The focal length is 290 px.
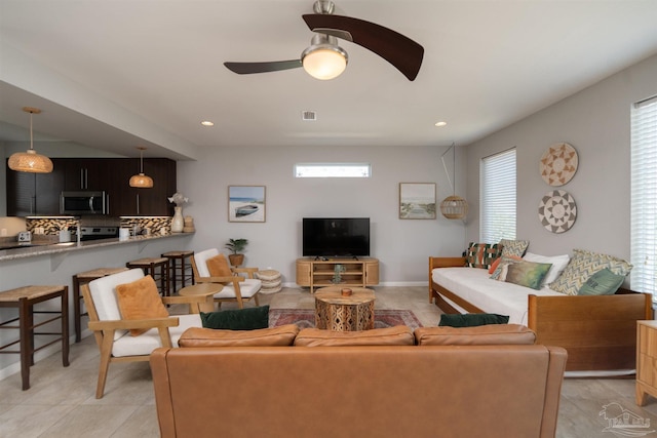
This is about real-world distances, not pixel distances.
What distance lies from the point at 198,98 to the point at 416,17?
2443 mm

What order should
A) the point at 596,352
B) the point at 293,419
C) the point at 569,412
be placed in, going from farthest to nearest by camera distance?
the point at 596,352, the point at 569,412, the point at 293,419

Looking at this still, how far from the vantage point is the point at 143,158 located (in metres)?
5.27

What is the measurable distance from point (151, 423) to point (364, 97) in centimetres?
342

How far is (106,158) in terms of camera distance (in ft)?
17.1

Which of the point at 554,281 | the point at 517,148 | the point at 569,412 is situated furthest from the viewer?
the point at 517,148

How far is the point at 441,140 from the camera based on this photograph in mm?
5008

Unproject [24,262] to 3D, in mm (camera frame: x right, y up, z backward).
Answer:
(-2836, -402, -2664)

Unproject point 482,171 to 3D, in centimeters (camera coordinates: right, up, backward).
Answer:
(275, 84, -508)

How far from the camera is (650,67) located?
2.43 m

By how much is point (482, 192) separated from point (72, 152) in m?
7.70

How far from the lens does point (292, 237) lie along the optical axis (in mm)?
5477

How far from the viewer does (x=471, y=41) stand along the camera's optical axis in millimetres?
2174

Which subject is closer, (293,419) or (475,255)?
(293,419)

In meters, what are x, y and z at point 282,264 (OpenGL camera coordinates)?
(-0.88, -0.87, -5.48)

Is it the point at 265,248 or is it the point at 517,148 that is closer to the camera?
the point at 517,148

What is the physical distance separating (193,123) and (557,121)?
186 inches

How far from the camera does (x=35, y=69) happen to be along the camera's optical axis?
8.10 feet

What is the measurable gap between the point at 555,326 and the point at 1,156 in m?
8.56

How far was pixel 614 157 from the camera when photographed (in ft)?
8.97

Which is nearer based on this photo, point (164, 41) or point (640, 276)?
point (164, 41)

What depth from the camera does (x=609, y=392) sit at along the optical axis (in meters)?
2.24

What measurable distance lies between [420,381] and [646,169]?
2906 mm
